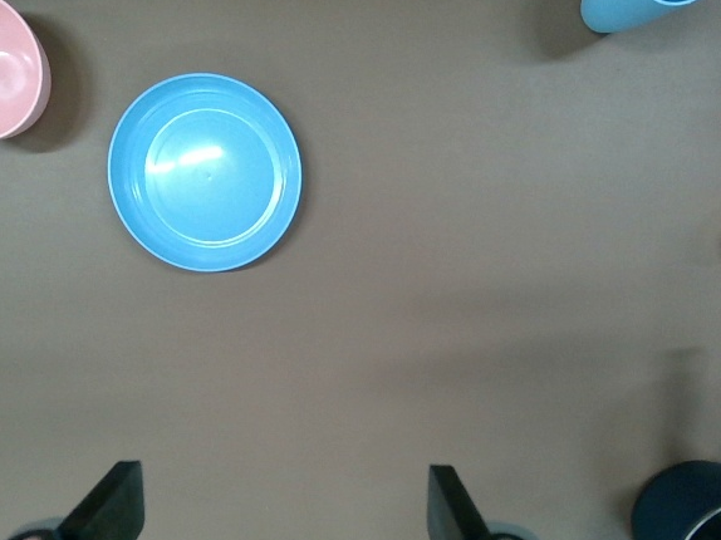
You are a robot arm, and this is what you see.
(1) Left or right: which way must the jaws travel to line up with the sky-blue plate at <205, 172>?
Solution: I'd say left.
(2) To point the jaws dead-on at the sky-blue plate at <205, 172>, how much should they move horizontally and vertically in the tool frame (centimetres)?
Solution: It's 11.0 cm to the left and 15.2 cm up in the gripper's frame.
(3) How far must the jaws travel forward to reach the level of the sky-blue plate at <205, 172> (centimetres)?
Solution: The sky-blue plate at <205, 172> is 37.2 cm ahead.
